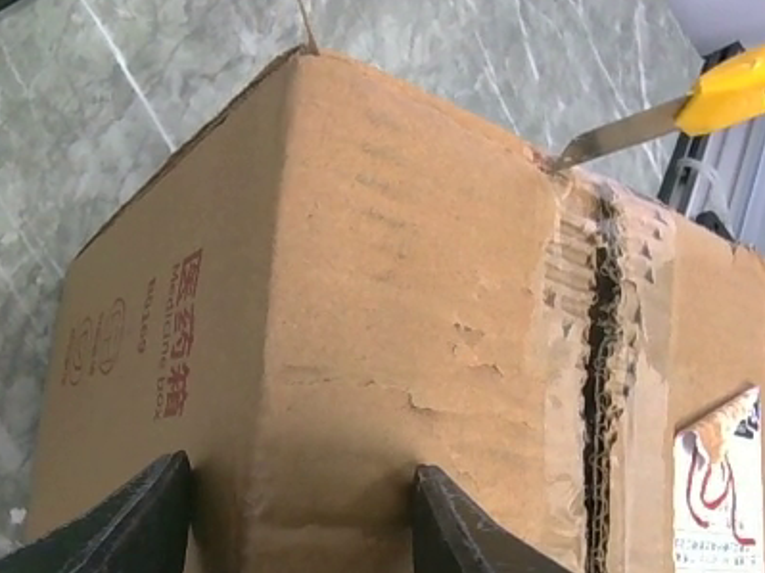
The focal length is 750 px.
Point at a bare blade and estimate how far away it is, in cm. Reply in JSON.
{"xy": [649, 125], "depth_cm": 17.2}
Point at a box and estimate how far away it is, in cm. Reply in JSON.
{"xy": [355, 290], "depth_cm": 14.3}
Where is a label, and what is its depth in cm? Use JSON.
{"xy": [718, 453], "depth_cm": 21.0}
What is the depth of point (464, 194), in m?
0.162
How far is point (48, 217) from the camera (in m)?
0.298
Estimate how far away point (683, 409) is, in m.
0.202
